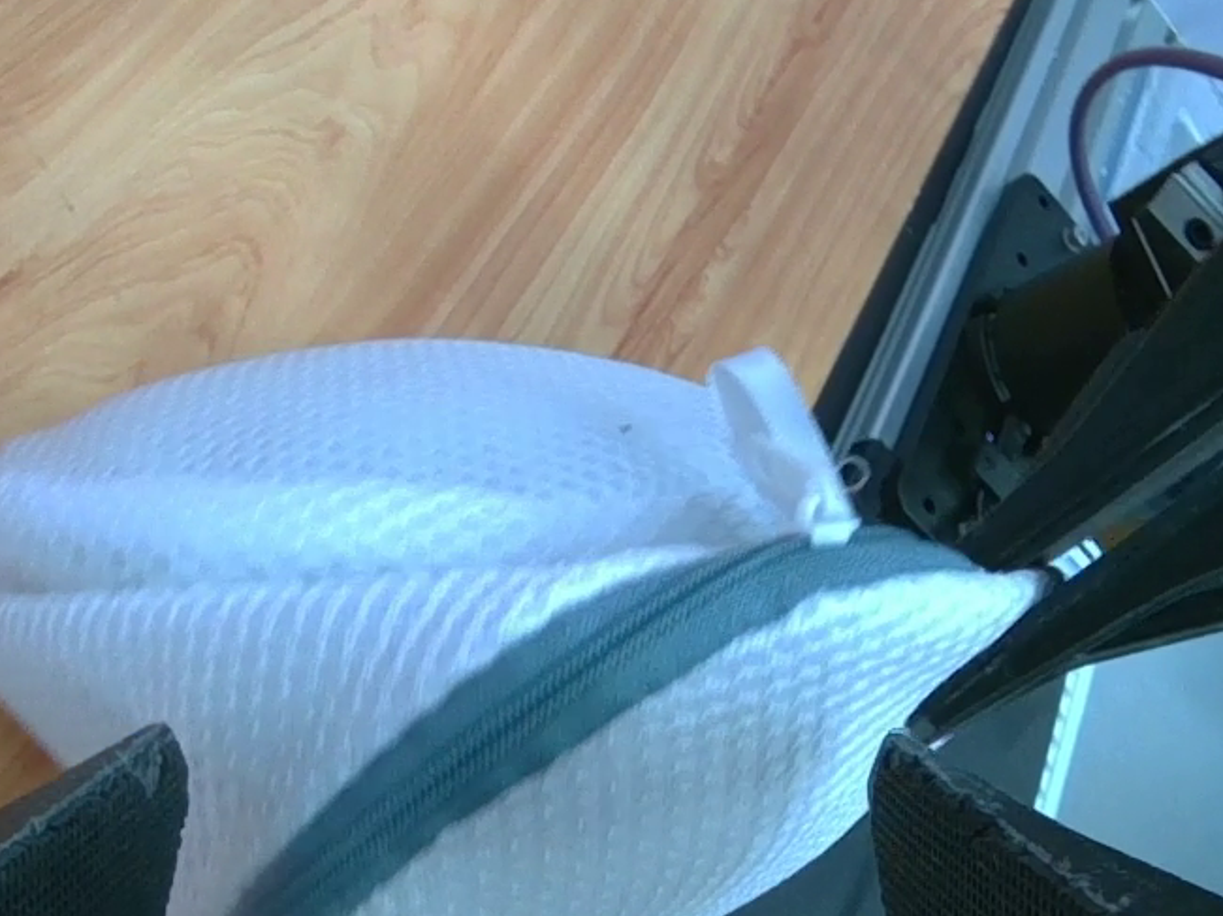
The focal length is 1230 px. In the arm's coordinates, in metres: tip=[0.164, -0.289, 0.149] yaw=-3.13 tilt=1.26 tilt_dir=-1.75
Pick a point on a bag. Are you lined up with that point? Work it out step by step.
Bag: pixel (499, 606)
Spot straight below the gripper: (523, 766)
Gap right in the picture: about -0.007 m
Gap up in the picture: about 0.018 m
Picture right, in the arm's axes = (cos(yaw), sin(yaw)) = (cos(-3.13), sin(-3.13)) = (-1.000, -0.012)
Picture up, in the arm's axes = (-sin(yaw), cos(yaw)) = (0.012, -1.000)
Move = gap right * picture right + gap up * picture up = -0.007 * (-1.000, -0.012) + 0.018 * (0.012, -1.000) = (0.007, -0.018) m
Target = tip + move = (0.164, -0.289) + (0.007, -0.018) = (0.171, -0.307) m
Length of the move = sqrt(0.007^2 + (-0.018)^2) = 0.019 m
Lined up (within 0.02 m)? 0.019 < 0.02, so yes
